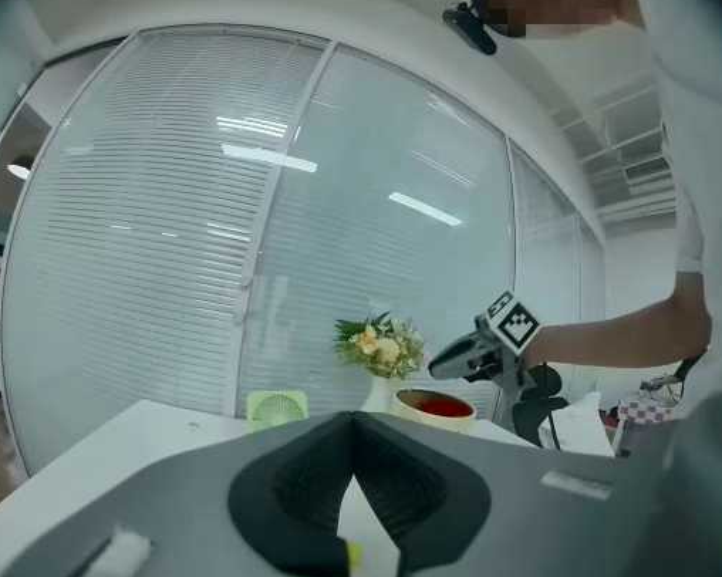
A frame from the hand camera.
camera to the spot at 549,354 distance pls Close to 270 mm.
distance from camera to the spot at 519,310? It's about 273 mm away.
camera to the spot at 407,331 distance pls Looks like 502 mm.
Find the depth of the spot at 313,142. I'd say 629 mm.
